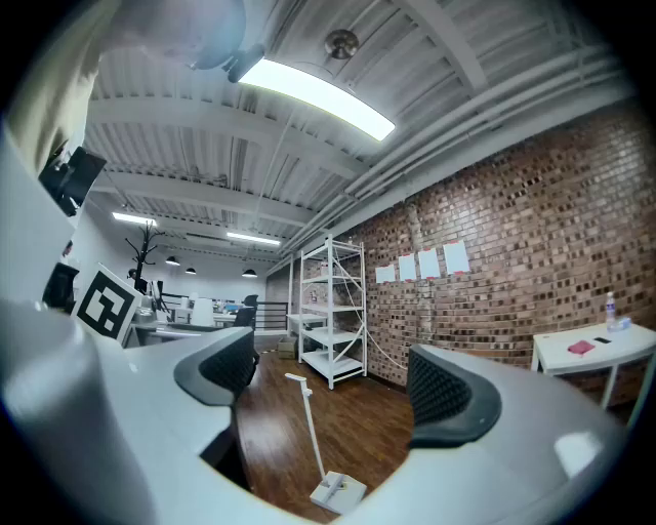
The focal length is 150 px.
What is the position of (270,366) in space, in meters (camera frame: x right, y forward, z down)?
(-0.934, 2.114, 1.747)

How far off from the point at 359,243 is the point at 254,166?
2.03m

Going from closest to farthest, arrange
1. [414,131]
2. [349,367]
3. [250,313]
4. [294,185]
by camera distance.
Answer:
[414,131] → [349,367] → [250,313] → [294,185]

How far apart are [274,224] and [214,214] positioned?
152.5 cm

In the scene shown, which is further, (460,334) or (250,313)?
(250,313)

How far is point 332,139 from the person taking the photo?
1.66 meters

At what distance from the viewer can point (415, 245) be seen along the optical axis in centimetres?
163.0

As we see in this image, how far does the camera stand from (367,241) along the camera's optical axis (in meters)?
2.33

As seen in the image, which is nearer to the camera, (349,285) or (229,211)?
(349,285)

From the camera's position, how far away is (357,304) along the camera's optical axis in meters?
2.32

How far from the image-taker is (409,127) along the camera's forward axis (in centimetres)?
137.8

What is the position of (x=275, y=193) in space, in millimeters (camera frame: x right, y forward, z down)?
(-991, 2701, -1208)

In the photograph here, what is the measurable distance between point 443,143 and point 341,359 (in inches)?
120.57

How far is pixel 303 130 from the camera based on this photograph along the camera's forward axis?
59.68 inches

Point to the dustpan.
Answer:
(336, 492)

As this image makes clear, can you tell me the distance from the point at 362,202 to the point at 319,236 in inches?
61.90

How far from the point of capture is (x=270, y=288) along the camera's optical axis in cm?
554.6

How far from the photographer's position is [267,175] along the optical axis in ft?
5.63
